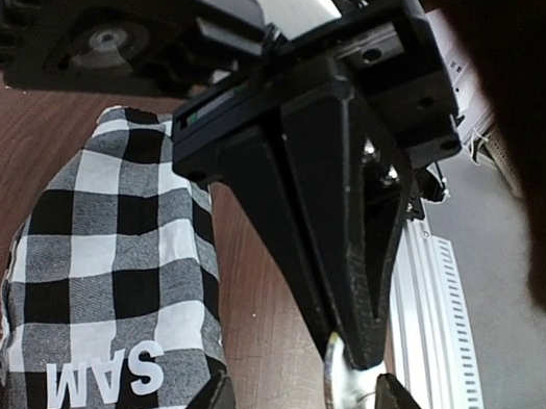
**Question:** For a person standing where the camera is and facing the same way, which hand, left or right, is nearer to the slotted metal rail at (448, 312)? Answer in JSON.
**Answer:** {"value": "right"}

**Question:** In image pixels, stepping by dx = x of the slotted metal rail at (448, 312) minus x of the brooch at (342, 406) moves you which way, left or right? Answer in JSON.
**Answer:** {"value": "right"}

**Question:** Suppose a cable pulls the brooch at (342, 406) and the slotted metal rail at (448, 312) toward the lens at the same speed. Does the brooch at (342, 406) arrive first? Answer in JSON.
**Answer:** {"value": "yes"}

